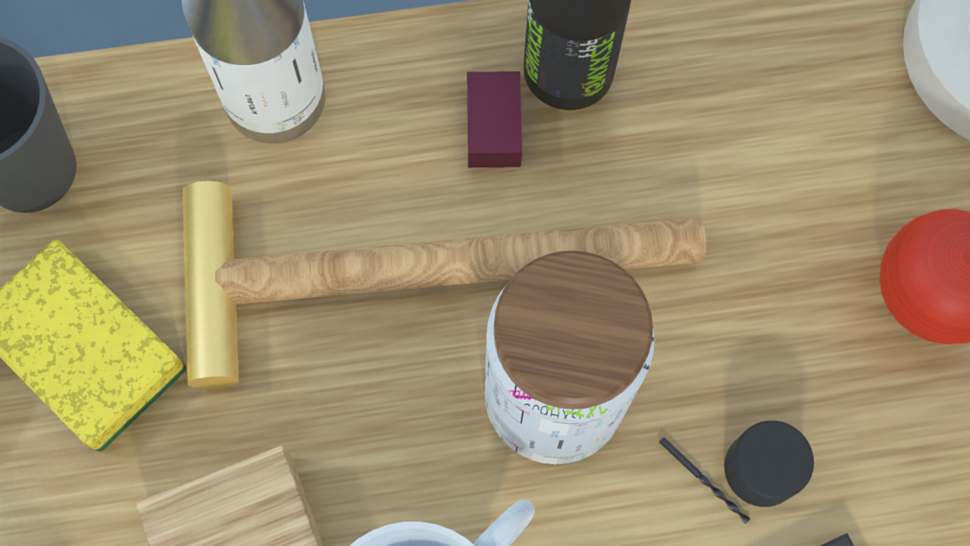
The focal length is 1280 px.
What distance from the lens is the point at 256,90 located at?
0.673 m

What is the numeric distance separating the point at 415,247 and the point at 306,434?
4.57 inches

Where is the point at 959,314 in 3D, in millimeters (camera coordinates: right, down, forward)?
(241, 21, 652)

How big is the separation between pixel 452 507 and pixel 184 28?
92.3 cm

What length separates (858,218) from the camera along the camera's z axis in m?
0.727

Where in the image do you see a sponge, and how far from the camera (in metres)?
[81,346], 0.676 metres

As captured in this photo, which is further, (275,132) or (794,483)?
(275,132)

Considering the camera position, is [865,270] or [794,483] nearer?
[794,483]

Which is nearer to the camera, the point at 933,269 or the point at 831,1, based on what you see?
the point at 933,269

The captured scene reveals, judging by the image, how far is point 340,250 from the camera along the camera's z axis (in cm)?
69.8

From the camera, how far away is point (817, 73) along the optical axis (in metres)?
0.755

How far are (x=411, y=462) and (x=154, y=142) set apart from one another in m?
0.238

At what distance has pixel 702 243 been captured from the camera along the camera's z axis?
0.696m

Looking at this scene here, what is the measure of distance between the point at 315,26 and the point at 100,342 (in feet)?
0.743

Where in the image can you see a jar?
(565,355)

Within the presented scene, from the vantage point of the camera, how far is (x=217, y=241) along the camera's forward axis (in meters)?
0.694

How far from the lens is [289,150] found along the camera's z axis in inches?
29.02

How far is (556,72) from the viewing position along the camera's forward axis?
2.313 feet

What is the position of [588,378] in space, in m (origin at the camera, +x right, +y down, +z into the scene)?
(0.044, 0.045, 0.550)
